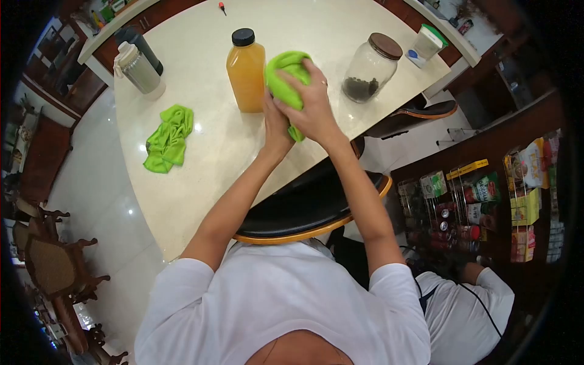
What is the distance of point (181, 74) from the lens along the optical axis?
0.466 m

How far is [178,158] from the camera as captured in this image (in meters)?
0.418

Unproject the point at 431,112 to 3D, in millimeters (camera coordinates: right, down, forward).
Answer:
(515, -238, 485)

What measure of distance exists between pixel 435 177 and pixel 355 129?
68.7cm

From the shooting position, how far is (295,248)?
0.367 m

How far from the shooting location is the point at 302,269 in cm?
25.1

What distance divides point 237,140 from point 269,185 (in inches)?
5.53

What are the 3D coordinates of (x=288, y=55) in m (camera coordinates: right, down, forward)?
(0.002, -0.206, 0.261)

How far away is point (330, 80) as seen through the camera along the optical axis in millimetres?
510

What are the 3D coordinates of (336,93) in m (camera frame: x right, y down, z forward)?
(0.147, -0.253, 0.496)

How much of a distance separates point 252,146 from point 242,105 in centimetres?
10.6

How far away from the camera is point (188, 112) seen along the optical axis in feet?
1.437

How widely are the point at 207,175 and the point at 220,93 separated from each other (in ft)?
0.778

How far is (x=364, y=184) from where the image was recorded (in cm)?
29.9

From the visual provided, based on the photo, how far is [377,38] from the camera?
29.9 centimetres

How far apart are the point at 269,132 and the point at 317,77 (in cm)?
14.2

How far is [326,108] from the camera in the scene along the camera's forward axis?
0.279 m

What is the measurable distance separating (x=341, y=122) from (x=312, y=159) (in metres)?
0.141
